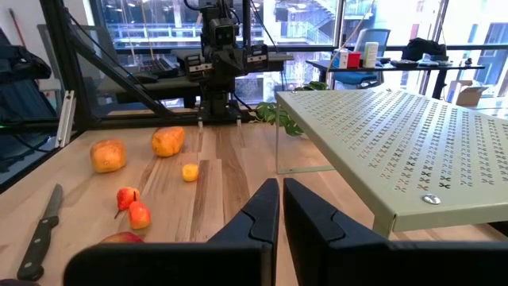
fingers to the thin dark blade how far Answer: about 43.0cm
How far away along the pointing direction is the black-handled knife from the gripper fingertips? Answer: about 10.8cm
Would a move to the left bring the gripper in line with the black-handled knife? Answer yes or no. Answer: yes
